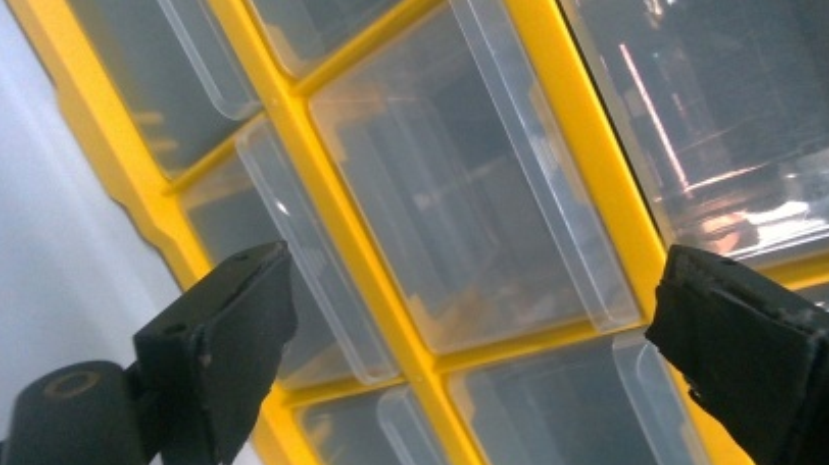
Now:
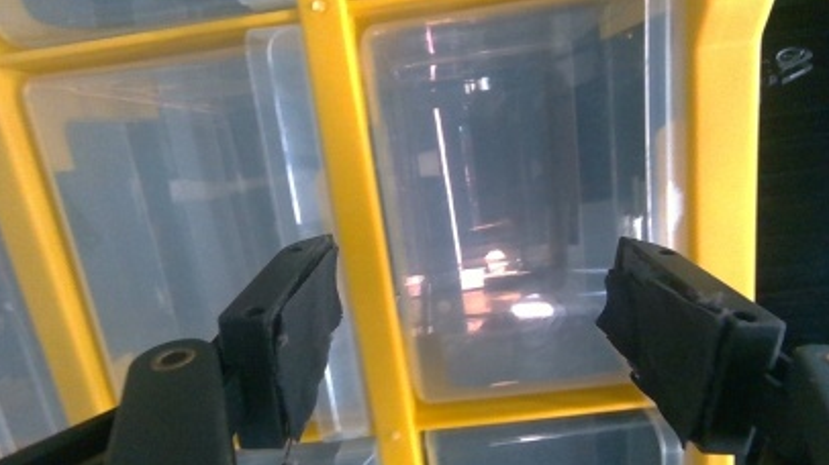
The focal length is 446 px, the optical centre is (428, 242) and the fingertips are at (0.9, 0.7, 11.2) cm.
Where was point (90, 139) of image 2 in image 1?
[351, 135]
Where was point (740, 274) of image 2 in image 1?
out of view
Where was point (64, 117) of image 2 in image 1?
[333, 122]
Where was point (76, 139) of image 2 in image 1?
[344, 137]
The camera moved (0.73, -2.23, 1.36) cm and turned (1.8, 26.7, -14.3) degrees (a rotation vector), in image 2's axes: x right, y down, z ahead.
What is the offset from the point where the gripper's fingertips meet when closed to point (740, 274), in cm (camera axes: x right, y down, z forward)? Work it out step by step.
In image 1: out of view, so can't triangulate
Depth by eye ≈ 12.1 cm
Right of the camera = (x − centre x) × depth / focal length = (740 − 428) × 12.1 / 446 = 8.5 cm
Down from the camera = (y − centre y) × depth / focal length = (274 − 242) × 12.1 / 446 = 0.9 cm
Offset = (right, down, depth) − fingertips = (8.5, 0.9, 12.1) − (0.9, 0.7, 11.2) = (7.6, 0.2, 0.9) cm
Would closing now pinch that exact spot? no
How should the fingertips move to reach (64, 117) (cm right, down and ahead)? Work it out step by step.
In image 1: (333, 122)
Lens distortion: small
Corrected for the turn = (333, 122) rotated by (-1.8, -26.7, 14.3) degrees = (119, 58)
Shift in y = 58 − 117 = -59 px
Pixels from centre = 58 − 242 = -184 px
Depth = (focal length × move down − pixels from centre × move ahead) / shift = (446 × (-2.23) − (-184) × 1.36) / (-59) = (-994.58 − (-250.24)) / (-59) = -744.34 / (-59) = 12.6 cm
Right of the camera = (x − centre x) × depth / focal length = (64 − 428) × 12.6 / 446 = -10.3 cm
Down from the camera = (y − centre y) × depth / focal length = (117 − 242) × 12.6 / 446 = -3.5 cm
Offset = (right, down, depth) − fingertips = (-10.3, -3.5, 12.6) − (0.9, 0.7, 11.2) = (-11.2, -4.2, 1.4) cm
Would closing now pinch that exact spot? no
